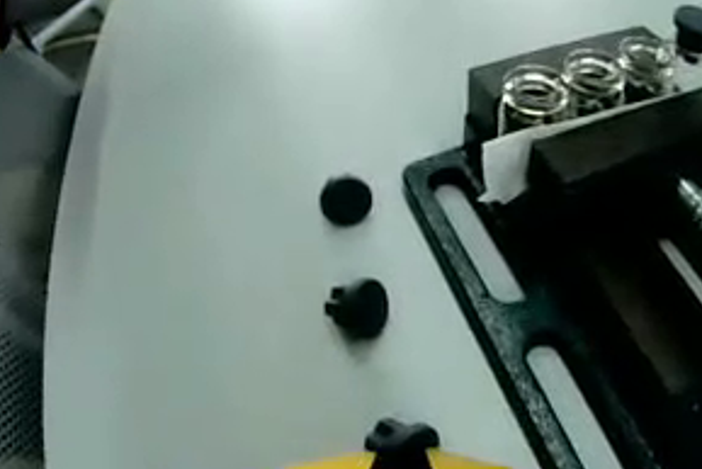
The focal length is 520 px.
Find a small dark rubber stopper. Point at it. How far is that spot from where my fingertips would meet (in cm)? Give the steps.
Where the fingertips would meet: pixel (402, 445), depth ~ 12.5 cm
Small dark rubber stopper: pixel (358, 307), depth ~ 15.1 cm
Ahead = object depth - fingertip depth = 15.1 - 12.5 = 2.6 cm
Right of the fingertips ~ -1.3 cm
Down from the fingertips ~ -3.3 cm
Total distance = sqrt(ahead**2 + right**2 + down**2) = sqrt(2.6**2 + (-1.3)**2 + (-3.3)**2) = 4.4 cm
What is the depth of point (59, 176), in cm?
26.4
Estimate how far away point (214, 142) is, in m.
0.233
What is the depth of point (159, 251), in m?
0.193
